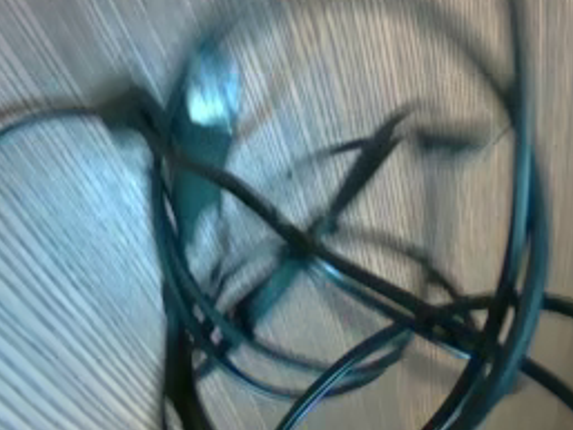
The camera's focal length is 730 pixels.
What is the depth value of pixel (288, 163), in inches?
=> 12.8 in
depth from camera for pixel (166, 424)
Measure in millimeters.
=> 423 mm
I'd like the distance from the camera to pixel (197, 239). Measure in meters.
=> 0.336 m
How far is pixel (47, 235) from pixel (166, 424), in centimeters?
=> 16.6 cm
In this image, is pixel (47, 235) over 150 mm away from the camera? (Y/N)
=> Y
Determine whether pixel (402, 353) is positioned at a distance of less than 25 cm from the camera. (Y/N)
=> N
